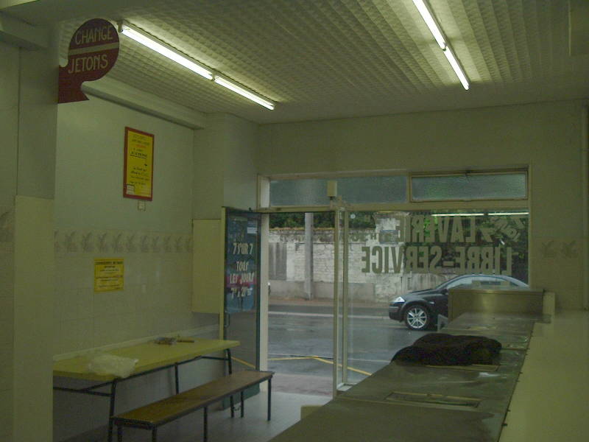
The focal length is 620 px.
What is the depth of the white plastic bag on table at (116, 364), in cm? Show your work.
Edge pixels: (89, 362), (134, 370)
Real size ~ 31.0 cm
Size in the image = sqrt((134 - 89)**2 + (370 - 362)**2) = 46 px
Distance = focal length * real size / size in the image = 620 * 31.0 / 46 = 417.8 cm
